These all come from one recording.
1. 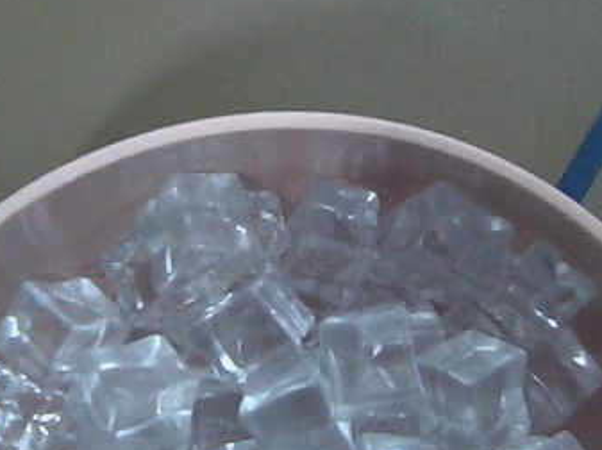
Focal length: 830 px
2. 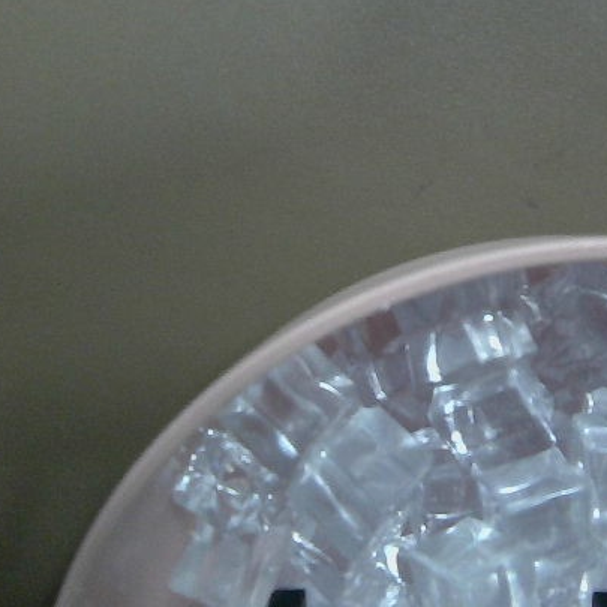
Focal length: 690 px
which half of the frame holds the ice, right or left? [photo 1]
left
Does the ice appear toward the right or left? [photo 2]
right
